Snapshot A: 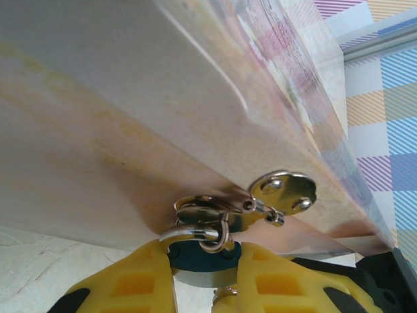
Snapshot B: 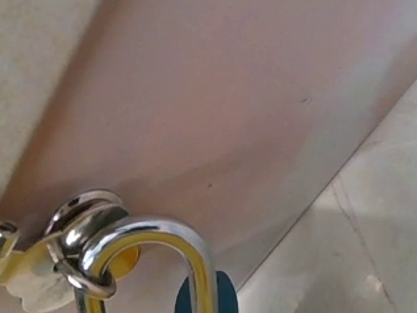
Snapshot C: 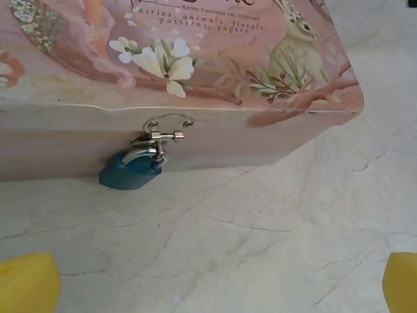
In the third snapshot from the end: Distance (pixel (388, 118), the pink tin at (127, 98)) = 79.6 centimetres
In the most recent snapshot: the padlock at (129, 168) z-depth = 17.4 centimetres
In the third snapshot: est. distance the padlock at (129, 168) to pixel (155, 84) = 5.1 centimetres
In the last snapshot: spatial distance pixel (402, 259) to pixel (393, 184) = 25.8 centimetres
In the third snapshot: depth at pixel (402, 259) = 8.5 centimetres
